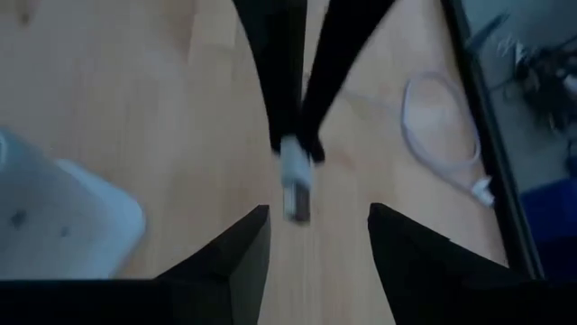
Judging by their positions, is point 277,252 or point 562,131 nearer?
point 277,252

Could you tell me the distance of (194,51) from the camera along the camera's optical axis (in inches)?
11.06

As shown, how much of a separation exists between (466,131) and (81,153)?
0.399 meters

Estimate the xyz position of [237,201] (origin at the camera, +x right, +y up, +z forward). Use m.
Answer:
(-0.045, -0.032, 0.242)

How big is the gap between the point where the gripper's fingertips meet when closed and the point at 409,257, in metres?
0.042

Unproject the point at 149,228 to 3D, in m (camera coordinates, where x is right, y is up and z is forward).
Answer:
(-0.107, -0.049, 0.216)

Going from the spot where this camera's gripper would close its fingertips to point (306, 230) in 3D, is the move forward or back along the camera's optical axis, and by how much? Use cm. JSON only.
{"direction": "forward", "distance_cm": 14.1}

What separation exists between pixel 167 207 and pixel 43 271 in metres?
0.083

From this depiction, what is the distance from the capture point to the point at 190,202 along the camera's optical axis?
0.231 m

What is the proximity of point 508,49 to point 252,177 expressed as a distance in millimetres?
2480

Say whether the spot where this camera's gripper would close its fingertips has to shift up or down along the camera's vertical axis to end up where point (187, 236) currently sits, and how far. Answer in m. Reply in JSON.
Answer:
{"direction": "down", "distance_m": 0.038}

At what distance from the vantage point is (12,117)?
21.6 cm

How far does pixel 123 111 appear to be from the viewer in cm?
24.1

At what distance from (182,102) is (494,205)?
346 millimetres

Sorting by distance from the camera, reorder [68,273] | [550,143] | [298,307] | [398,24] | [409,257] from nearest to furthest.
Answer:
1. [409,257]
2. [68,273]
3. [298,307]
4. [398,24]
5. [550,143]

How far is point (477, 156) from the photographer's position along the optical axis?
33.9cm

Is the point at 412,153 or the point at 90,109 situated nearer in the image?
the point at 90,109

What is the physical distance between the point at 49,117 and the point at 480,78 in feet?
1.505

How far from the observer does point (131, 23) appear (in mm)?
272

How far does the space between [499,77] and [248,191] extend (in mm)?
2225

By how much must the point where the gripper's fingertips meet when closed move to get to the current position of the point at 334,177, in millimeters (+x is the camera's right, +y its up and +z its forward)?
(29, 5, 168)

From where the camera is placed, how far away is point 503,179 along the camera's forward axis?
1.057 ft

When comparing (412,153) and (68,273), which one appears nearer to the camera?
(68,273)

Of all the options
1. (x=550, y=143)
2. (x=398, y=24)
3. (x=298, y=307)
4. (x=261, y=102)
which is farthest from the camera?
(x=550, y=143)

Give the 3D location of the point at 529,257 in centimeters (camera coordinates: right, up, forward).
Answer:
(24.6, -9.8, 29.7)

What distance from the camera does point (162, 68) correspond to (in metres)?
0.265

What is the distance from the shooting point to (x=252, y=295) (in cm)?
7.4
